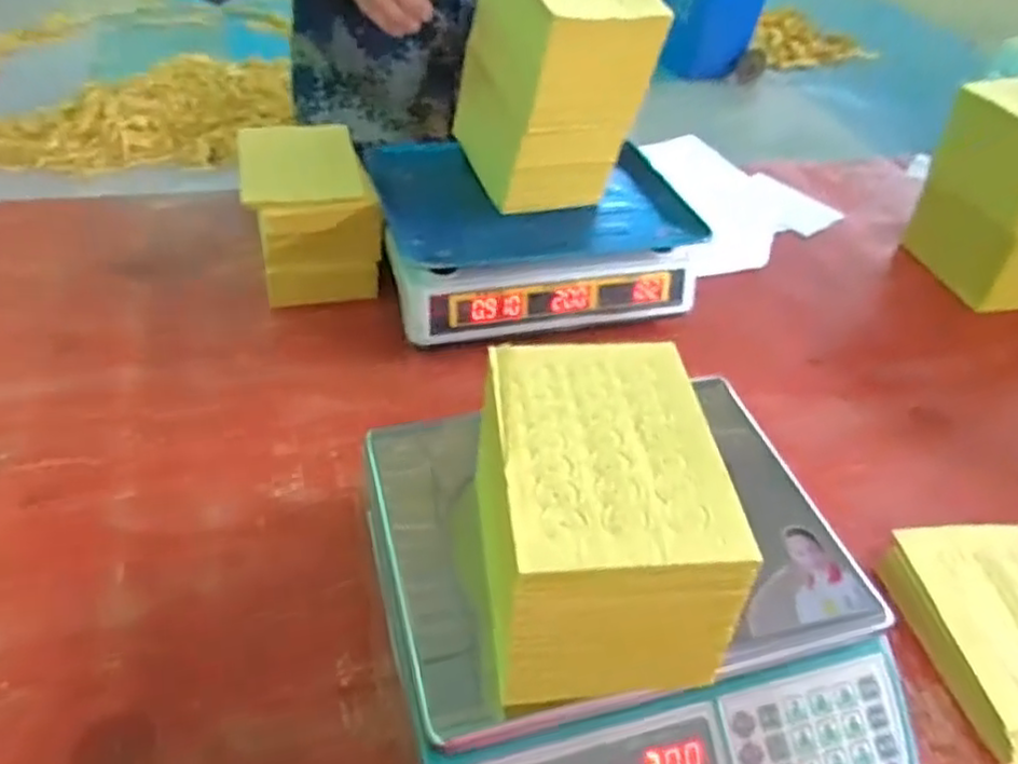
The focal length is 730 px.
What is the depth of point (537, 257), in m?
0.766
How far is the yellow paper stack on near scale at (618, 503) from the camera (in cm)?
42.3
